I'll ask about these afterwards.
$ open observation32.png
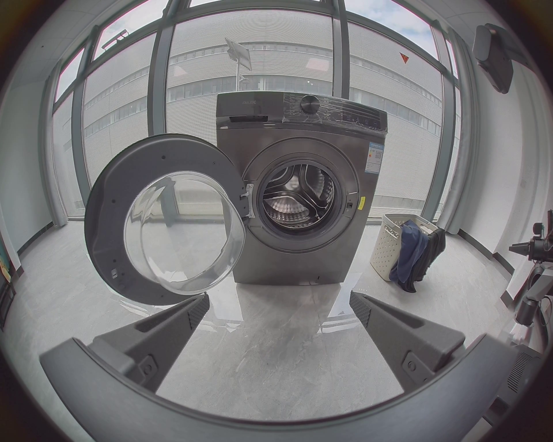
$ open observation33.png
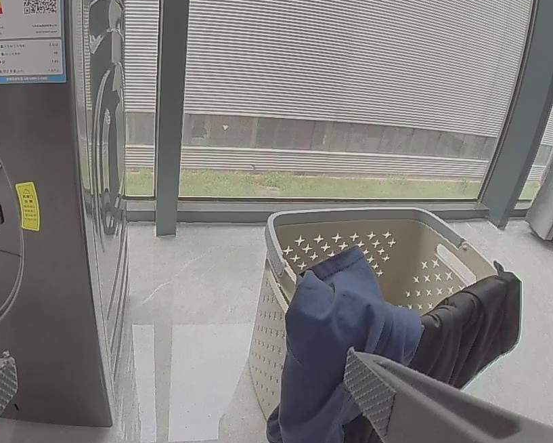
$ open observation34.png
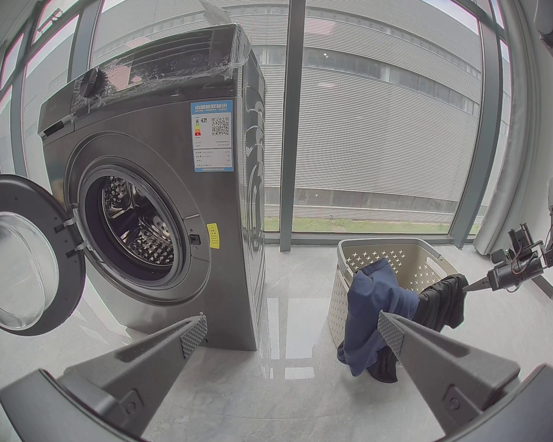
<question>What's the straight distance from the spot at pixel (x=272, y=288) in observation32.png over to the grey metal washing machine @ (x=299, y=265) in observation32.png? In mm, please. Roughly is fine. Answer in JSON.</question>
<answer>{"answer_mm": 204}</answer>
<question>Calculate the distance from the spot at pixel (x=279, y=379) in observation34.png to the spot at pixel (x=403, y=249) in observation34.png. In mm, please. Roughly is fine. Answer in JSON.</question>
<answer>{"answer_mm": 643}</answer>
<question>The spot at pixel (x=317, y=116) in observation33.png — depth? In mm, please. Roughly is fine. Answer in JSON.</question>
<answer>{"answer_mm": 1218}</answer>
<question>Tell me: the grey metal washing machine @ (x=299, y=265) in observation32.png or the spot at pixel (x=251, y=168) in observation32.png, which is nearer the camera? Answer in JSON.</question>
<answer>{"answer": "spot at pixel (x=251, y=168) in observation32.png"}</answer>
